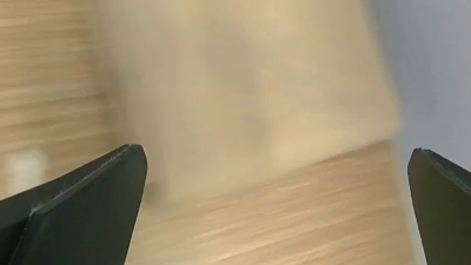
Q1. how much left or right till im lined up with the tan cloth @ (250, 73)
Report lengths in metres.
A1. left: 0.024

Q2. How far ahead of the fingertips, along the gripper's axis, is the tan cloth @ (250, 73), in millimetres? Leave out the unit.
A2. 181

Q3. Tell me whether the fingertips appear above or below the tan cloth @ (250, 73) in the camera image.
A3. below

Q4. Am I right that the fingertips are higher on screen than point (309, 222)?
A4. yes

